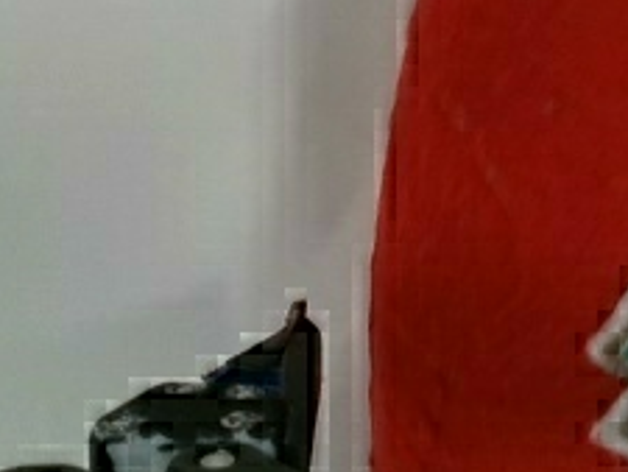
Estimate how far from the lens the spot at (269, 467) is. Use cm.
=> I'd estimate 10.2 centimeters.
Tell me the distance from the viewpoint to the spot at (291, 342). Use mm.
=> It's about 144 millimeters away.
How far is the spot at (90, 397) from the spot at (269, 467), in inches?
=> My estimate is 3.6 inches.
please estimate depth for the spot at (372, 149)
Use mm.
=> The spot at (372, 149) sits about 176 millimeters away.
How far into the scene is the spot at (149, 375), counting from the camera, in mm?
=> Maybe 182 millimeters.
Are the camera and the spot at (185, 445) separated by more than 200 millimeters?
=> nope
